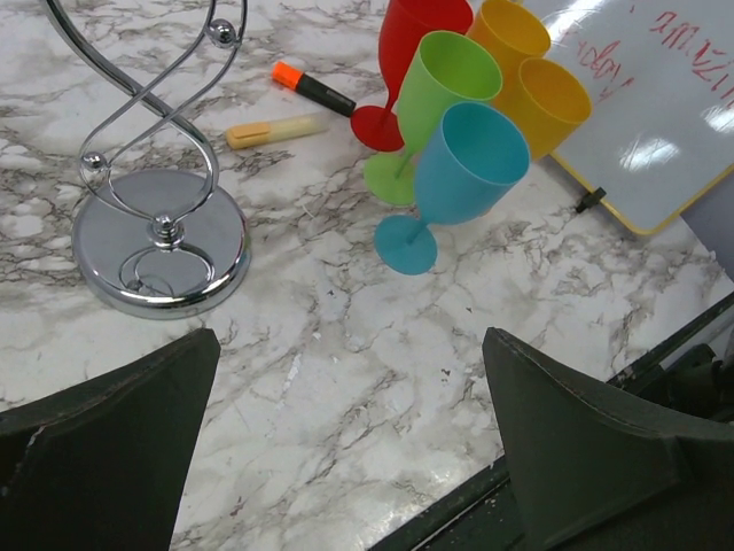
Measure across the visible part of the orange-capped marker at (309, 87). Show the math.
Physical size ≈ 10.5 cm
Edge pixels: (274, 68), (353, 112)
Apparent size = √((353 - 274)² + (112 - 68)²) = 90 px
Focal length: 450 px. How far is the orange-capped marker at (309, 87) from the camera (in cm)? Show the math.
Depth = focal length · physical size / apparent size = 450 · 10.5 / 90 = 52.5 cm
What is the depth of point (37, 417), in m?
0.08
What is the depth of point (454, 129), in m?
0.39
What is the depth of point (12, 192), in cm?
38.5
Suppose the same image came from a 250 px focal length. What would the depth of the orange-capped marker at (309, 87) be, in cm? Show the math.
Depth = focal length · physical size / apparent size = 250 · 10.5 / 90 = 29.2 cm
